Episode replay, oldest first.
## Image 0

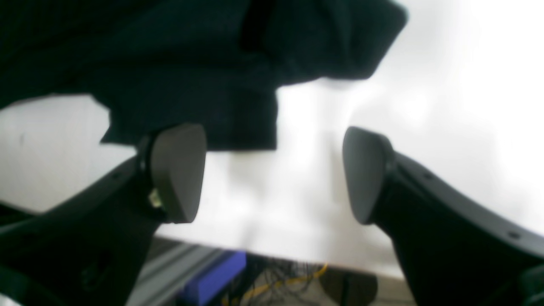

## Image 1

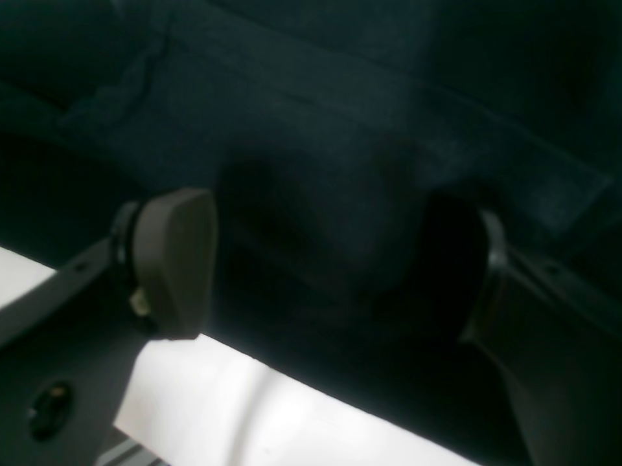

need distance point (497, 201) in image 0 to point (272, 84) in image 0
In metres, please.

0.184 m

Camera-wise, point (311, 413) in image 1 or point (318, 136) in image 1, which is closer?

point (318, 136) in image 1

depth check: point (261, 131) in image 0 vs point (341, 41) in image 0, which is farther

point (261, 131) in image 0

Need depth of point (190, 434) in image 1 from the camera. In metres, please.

0.193 m

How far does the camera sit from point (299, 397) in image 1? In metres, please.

0.174 m

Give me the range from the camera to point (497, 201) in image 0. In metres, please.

0.157 m

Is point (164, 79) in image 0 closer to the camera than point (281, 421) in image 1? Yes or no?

no

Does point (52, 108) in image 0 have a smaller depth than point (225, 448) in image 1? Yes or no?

no

